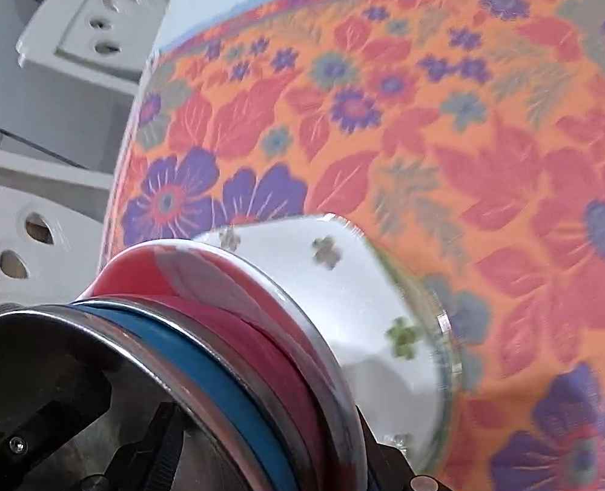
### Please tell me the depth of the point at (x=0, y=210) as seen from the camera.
35.9 centimetres, roughly.

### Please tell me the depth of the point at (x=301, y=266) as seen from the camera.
20.7 centimetres, roughly.

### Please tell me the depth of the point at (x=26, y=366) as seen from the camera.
9.7 centimetres, roughly.

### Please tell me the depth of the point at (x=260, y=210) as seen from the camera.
27.8 centimetres, roughly.

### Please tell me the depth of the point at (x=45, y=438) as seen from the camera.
8.3 centimetres, roughly.

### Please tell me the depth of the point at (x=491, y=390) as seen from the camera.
17.8 centimetres, roughly.

